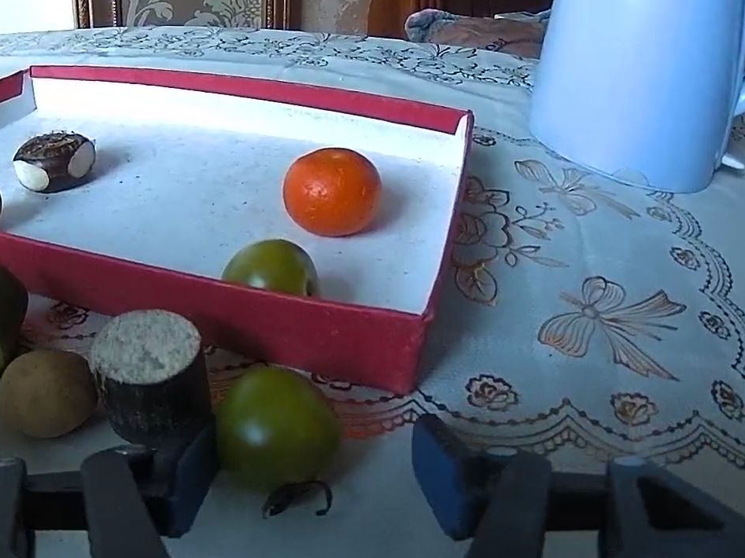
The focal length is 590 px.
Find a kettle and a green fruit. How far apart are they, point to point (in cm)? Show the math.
Kettle: pixel (642, 83), depth ≈ 31.4 cm
Green fruit: pixel (279, 435), depth ≈ 14.0 cm
Difference across the image ≈ 26.9 cm
Depth difference = 31.4 - 14.0 = 17.4 cm
Total distance = √(difference across the image² + depth difference²) = √(26.9² + 17.4²) = 32.0 cm
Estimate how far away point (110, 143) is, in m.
0.339
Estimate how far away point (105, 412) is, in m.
0.171
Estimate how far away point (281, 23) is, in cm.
108.2
